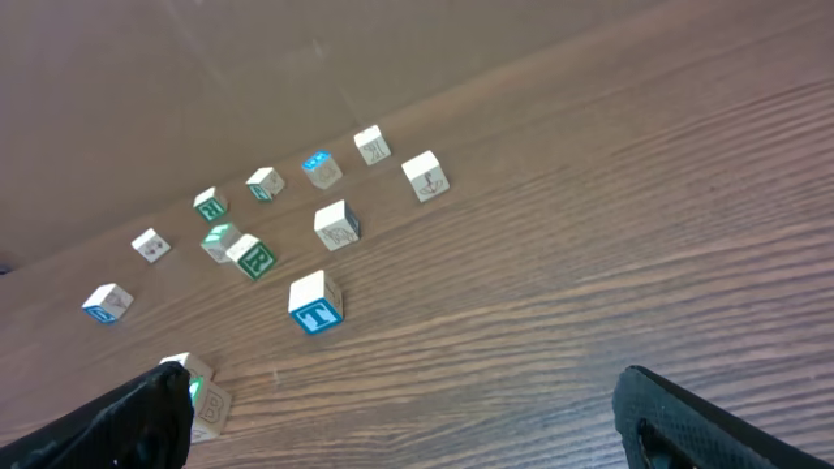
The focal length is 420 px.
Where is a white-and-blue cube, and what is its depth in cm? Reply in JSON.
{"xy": [319, 167], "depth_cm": 47.4}
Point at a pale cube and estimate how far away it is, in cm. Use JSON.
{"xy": [336, 223], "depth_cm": 37.0}
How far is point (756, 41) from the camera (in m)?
0.353
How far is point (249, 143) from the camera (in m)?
0.621
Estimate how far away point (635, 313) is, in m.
0.225
